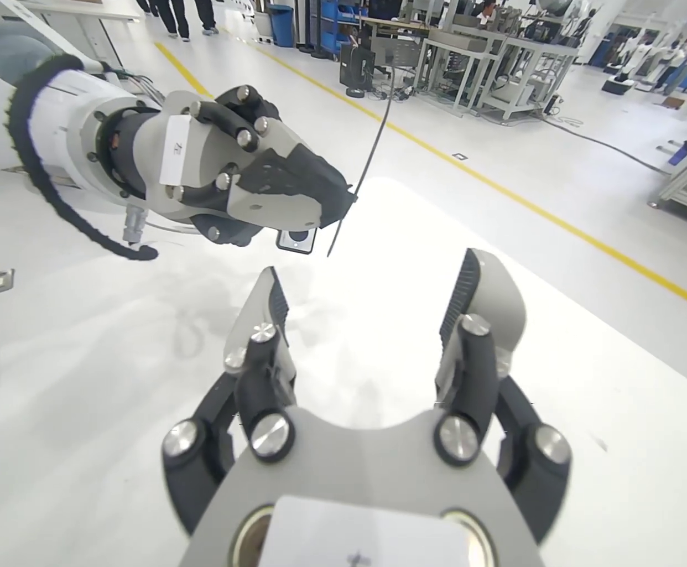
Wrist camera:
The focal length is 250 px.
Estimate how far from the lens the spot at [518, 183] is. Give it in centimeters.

around 196.3 centimeters

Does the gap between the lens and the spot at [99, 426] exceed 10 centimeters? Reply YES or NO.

YES

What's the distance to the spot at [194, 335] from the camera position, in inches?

around 11.8 inches

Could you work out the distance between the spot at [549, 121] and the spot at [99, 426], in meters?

around 4.899 meters

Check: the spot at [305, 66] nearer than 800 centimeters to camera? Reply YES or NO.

YES

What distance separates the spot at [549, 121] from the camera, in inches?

around 120.5 inches

